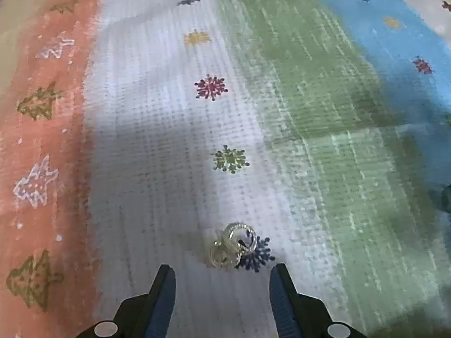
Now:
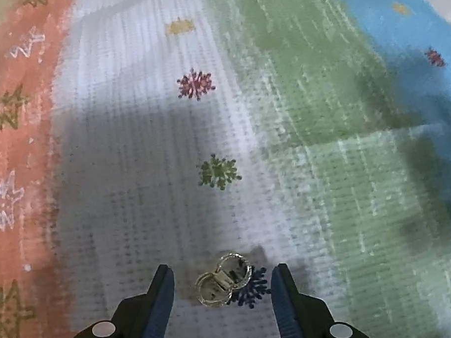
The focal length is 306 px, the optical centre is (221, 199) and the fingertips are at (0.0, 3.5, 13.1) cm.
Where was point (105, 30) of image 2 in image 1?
[130, 37]
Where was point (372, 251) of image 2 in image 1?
[361, 229]
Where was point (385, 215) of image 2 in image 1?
[373, 198]
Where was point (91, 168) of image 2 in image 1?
[121, 153]
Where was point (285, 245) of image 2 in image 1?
[285, 219]
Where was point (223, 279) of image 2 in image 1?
[233, 245]
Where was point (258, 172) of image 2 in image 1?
[263, 160]
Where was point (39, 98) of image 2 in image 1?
[72, 94]
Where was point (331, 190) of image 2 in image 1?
[325, 176]
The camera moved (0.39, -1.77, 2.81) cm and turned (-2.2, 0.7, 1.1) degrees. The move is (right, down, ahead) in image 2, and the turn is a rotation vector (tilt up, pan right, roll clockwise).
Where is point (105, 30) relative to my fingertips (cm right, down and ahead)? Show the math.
Match in image 1: (130, 37)
Lens distortion: too large to triangulate
Depth ≈ 19.3 cm
Right of the camera ≈ -8.8 cm
Down from the camera ≈ -12.8 cm
Offset = (right, down, depth) − fingertips = (-8.8, -12.8, 19.3) − (0.0, 3.5, 13.1) = (-8.8, -16.3, 6.2) cm
Would closing now pinch that exact spot? no
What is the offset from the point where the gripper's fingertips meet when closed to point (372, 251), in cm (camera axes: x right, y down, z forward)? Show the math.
Match in image 1: (361, 229)
Lens distortion: too large to triangulate
Depth ≈ 14.1 cm
Right of the camera ≈ 7.7 cm
Down from the camera ≈ 2.7 cm
Offset = (right, down, depth) − fingertips = (7.7, 2.7, 14.1) − (0.0, 3.5, 13.1) = (7.7, -0.8, 1.0) cm
Would closing now pinch that exact spot? no
